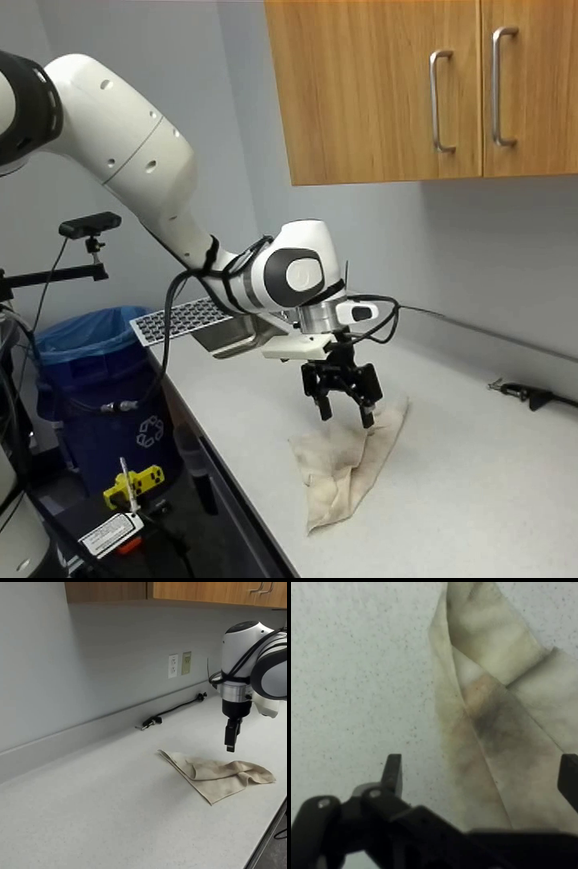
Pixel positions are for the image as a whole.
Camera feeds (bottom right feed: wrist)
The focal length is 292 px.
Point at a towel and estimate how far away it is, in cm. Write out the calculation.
Pixel: (525, 741)
Endpoints: (457, 805), (576, 660)
Apparent span = sqrt((576 - 457)^2 + (805 - 660)^2) = 188 px
Actual span ≈ 17.2 cm
Distance = focal length * actual span / apparent span = 292 * 17.2 / 188 = 26.7 cm
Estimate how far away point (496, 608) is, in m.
0.253
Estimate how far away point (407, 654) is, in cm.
27.7
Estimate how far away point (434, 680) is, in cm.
27.3
